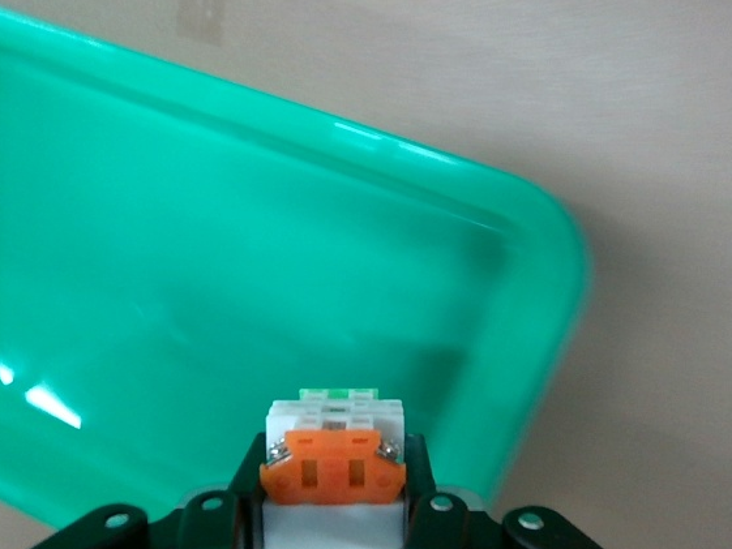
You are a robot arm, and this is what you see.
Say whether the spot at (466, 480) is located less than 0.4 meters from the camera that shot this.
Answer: Yes.
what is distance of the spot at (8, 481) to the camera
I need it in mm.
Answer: 297 millimeters.
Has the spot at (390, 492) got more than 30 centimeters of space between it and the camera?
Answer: No.
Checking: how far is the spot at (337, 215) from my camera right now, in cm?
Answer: 22.1 centimeters.
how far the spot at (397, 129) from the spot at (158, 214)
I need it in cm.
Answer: 12.4 centimeters.
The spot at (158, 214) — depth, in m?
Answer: 0.245 meters.
